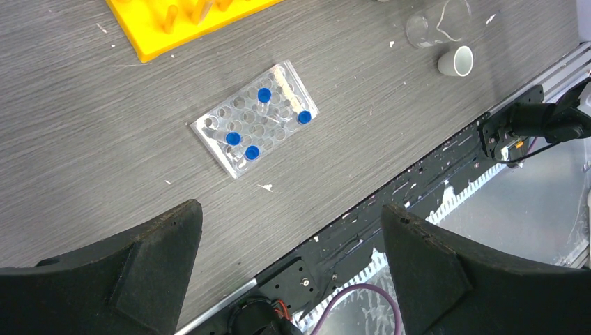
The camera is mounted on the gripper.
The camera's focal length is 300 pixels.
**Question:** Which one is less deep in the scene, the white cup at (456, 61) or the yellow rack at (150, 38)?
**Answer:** the yellow rack

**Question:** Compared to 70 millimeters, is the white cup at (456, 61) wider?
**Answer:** no

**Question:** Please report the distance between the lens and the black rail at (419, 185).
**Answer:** 513 millimeters

